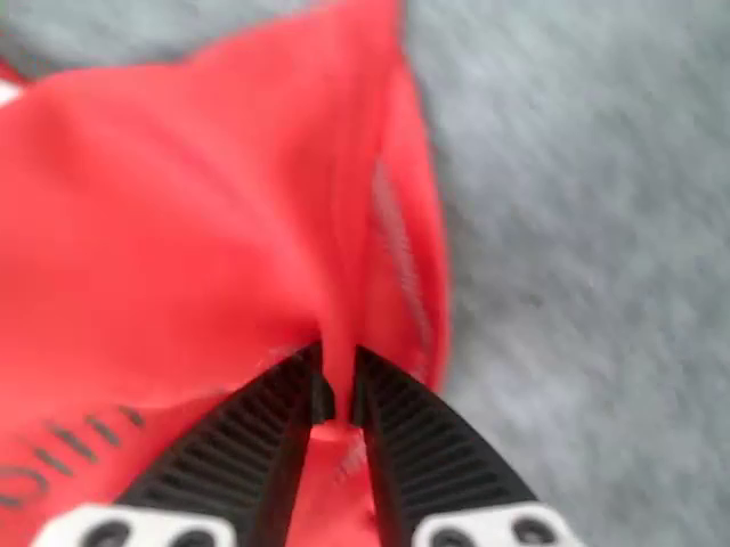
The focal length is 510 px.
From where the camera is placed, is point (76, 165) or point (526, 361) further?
point (526, 361)

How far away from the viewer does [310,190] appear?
112 millimetres

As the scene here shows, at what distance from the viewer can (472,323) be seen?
12.9 cm

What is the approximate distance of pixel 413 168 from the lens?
0.111 meters

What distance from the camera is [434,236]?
0.379 feet

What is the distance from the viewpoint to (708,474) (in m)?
0.147

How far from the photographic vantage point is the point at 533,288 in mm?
126

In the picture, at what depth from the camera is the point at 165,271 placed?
12.1 cm

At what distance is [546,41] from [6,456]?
0.533 feet

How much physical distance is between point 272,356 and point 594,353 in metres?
0.083

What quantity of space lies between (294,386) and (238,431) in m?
0.019

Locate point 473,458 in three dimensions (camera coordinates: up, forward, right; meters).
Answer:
(-0.033, 0.091, 0.017)

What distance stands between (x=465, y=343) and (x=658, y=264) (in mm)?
50

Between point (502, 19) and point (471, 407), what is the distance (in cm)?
9.4

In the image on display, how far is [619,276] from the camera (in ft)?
0.410

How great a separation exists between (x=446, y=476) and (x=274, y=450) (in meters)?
0.031

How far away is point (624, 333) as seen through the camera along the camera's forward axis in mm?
131

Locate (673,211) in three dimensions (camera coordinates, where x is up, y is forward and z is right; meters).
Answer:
(0.014, 0.119, 0.068)

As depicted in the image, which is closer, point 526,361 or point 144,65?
point 144,65

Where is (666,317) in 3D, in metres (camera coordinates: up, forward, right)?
(-0.011, 0.129, 0.073)
